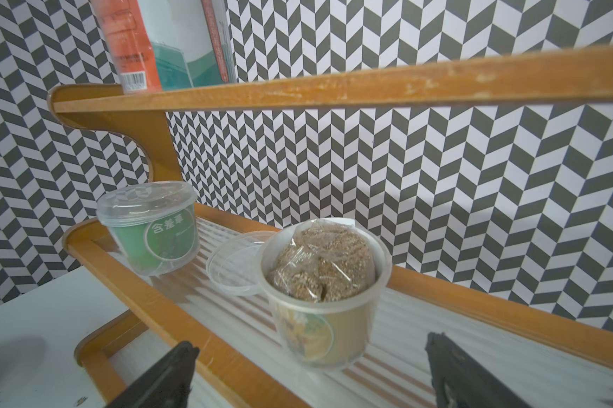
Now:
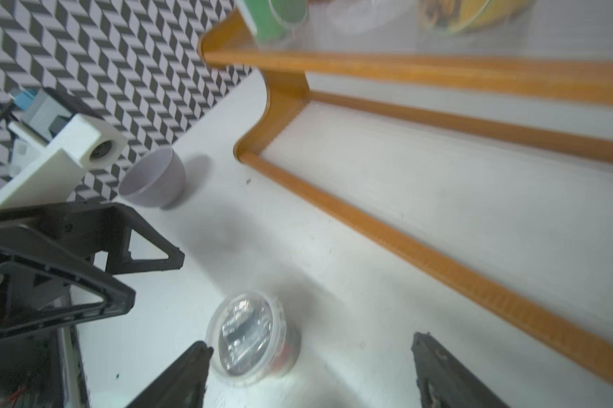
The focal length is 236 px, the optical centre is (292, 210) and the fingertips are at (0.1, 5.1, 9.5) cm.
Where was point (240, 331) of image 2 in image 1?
out of view
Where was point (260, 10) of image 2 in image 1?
[132, 242]
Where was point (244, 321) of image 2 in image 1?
out of view
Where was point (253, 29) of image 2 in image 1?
[122, 251]
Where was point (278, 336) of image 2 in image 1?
out of view
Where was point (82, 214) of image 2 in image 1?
out of view
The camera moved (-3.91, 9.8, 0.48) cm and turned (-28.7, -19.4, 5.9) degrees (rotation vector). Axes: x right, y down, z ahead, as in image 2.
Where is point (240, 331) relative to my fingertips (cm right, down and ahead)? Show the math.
Match in image 1: out of view, so can't triangulate
Depth ≈ 18.9 cm
Right of the camera ≈ -4.2 cm
Down from the camera ≈ 9.0 cm
From the fingertips = (right, down, depth) - fingertips = (-4.2, 9.0, 18.9) - (0.1, 5.1, 9.5) = (-4.3, 3.9, 9.4) cm
Is that point where the fingertips would close? no
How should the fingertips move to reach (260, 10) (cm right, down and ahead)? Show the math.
Match in image 1: (132, 242)
Lens distortion: small, but non-square pixels can throw off triangulation
Depth ≈ 22.2 cm
Right of the camera ≈ -3.1 cm
Down from the camera ≈ -17.6 cm
From the fingertips = (right, down, depth) - fingertips = (-3.1, -17.6, 22.2) - (0.1, 5.1, 9.5) = (-3.2, -22.7, 12.7) cm
Is that point where the fingertips would close? no
